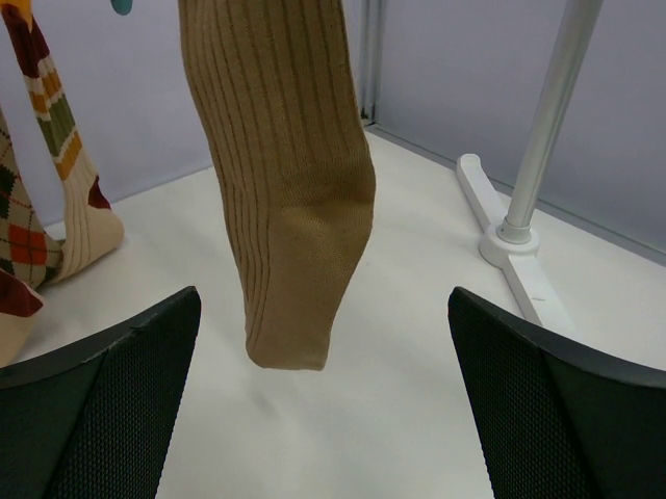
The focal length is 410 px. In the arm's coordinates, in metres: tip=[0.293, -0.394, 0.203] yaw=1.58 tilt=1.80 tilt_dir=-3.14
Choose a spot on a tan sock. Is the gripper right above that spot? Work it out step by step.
Tan sock: at (325, 202)
Spot straight below the gripper: below the picture
Offset right in the picture ~ 0.000 m
Offset up in the picture ~ 0.028 m
Picture right, in the arm's axes = (cos(yaw), sin(yaw)) = (cos(1.58), sin(1.58)) = (-0.009, 1.000)
Picture up, in the arm's axes = (-sin(yaw), cos(yaw)) = (-1.000, -0.009)
Move = offset right * picture right + offset up * picture up = 0.000 * (-0.009, 1.000) + 0.028 * (-1.000, -0.009) = (-0.028, 0.000) m
Goal = tip + move = (0.293, -0.394) + (-0.028, 0.000) = (0.265, -0.394) m
Distance to move = sqrt((-0.028)**2 + 0.000**2) = 0.028 m
Lined up (within 0.02 m)? 0.028 >= 0.02, so no
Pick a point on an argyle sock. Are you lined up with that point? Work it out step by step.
Argyle sock: at (94, 229)
Spot straight below the gripper: below the picture
Offset right in the picture ~ -0.245 m
Offset up in the picture ~ 0.245 m
Picture right, in the arm's axes = (cos(yaw), sin(yaw)) = (cos(1.58), sin(1.58)) = (-0.009, 1.000)
Picture up, in the arm's axes = (-sin(yaw), cos(yaw)) = (-1.000, -0.009)
Move = offset right * picture right + offset up * picture up = -0.245 * (-0.009, 1.000) + 0.245 * (-1.000, -0.009) = (-0.243, -0.247) m
Goal = tip + move = (0.293, -0.394) + (-0.243, -0.247) = (0.050, -0.641) m
Distance to move = sqrt((-0.243)**2 + (-0.247)**2) = 0.346 m
Lined up (within 0.02 m)? 0.346 >= 0.02, so no
